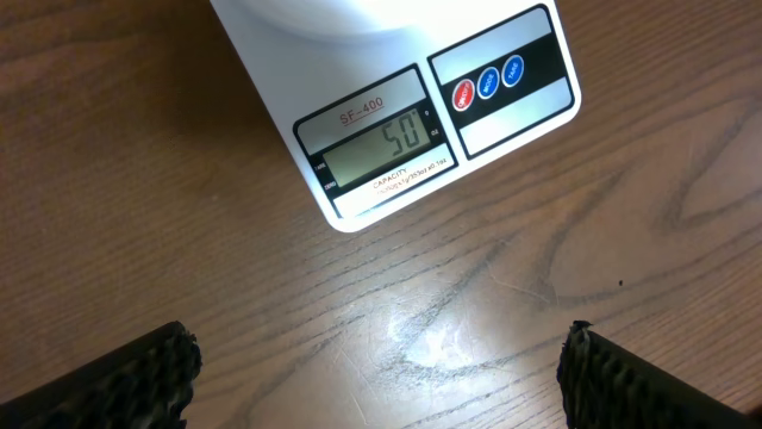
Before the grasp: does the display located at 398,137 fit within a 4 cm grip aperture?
Yes.
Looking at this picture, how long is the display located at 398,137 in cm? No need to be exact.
5 cm.
